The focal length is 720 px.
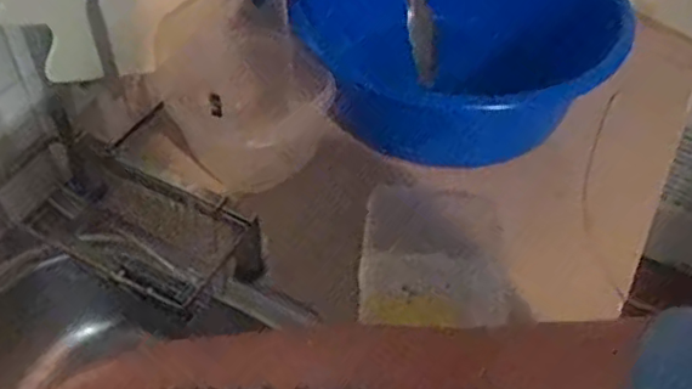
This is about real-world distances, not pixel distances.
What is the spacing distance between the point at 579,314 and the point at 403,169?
354 mm

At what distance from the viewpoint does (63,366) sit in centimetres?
78.2

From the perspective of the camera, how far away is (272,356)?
1.256ft

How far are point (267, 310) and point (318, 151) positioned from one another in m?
0.231

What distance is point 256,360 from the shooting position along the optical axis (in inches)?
15.14

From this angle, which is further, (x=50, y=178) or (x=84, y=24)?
(x=50, y=178)

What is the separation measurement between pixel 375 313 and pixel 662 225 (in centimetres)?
84.7

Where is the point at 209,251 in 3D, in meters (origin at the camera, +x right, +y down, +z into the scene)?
(-0.138, 0.057, 0.729)

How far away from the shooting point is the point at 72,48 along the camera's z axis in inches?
25.53

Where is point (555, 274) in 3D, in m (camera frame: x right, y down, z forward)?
(0.292, 0.111, 1.007)

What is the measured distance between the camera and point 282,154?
711 mm

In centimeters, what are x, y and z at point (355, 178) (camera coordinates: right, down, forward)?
(1.1, -2.0, 89.0)

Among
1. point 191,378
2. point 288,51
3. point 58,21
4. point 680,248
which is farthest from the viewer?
point 680,248

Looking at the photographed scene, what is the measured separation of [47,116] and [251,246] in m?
0.251

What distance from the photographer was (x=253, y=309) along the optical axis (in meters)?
0.730

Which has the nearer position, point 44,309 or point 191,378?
point 191,378

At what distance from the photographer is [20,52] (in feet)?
2.275

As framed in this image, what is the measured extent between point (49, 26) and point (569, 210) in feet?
2.143

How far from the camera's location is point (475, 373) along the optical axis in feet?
1.074

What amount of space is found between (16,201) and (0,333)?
5.47 inches

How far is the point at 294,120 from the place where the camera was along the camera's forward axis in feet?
2.823

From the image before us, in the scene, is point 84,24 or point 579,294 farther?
point 579,294

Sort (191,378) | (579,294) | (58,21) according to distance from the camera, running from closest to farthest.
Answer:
(191,378), (58,21), (579,294)
